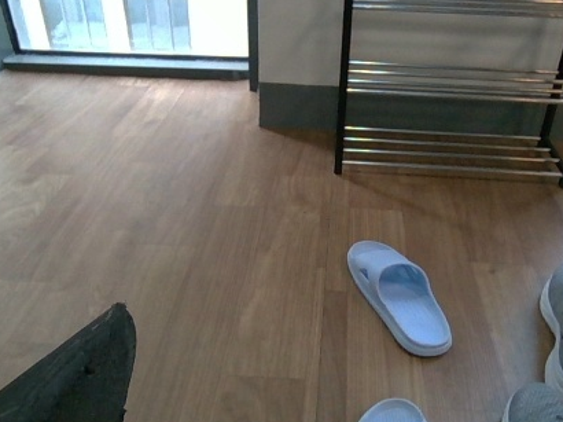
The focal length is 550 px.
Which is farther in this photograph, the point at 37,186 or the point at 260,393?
the point at 37,186

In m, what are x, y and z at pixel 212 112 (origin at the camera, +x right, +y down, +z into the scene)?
(-0.187, -0.268, 1.496)

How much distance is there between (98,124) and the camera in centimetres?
143.9

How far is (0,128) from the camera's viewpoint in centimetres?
143.5

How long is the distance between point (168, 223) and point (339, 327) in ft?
1.34

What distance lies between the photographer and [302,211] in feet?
3.47

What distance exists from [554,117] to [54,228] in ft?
3.70

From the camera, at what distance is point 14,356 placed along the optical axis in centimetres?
75.5

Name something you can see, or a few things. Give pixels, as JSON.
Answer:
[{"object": "black-framed shoe rack", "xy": [468, 24]}]

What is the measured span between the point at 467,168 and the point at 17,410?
1.20 m

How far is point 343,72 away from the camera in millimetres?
1154

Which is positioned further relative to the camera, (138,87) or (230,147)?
(138,87)

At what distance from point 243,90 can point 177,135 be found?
0.35 meters

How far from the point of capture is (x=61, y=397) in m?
0.08

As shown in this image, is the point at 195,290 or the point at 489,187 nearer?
the point at 195,290

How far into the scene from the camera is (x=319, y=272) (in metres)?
0.90

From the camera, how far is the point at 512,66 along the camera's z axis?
4.070 ft

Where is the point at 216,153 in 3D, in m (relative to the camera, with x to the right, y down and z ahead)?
(-0.150, -0.134, 1.282)
